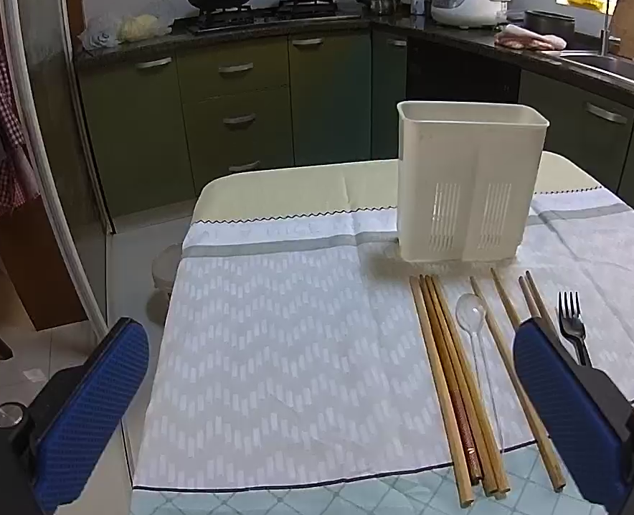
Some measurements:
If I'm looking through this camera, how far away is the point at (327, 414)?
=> 0.320 meters.
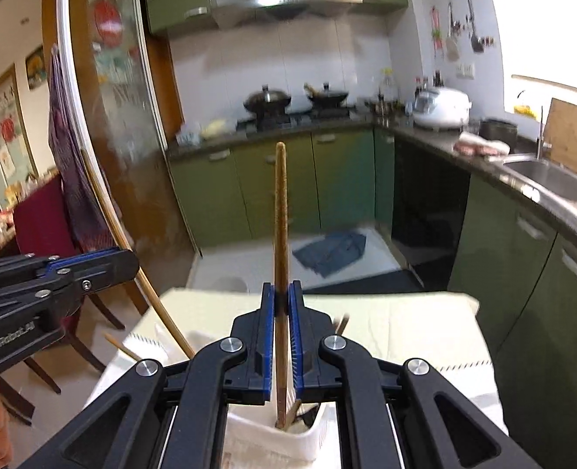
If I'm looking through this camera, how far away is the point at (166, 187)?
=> 1.508 meters.
